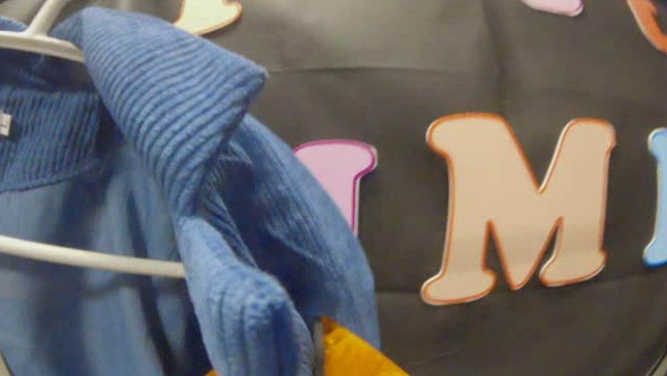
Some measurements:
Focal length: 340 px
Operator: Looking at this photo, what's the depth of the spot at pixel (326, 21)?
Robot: 51.1 cm
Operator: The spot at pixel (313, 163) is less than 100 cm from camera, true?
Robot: Yep
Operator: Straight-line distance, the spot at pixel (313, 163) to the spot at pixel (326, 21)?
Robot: 29.2 cm
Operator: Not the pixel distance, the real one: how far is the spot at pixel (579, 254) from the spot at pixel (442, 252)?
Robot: 24.9 cm
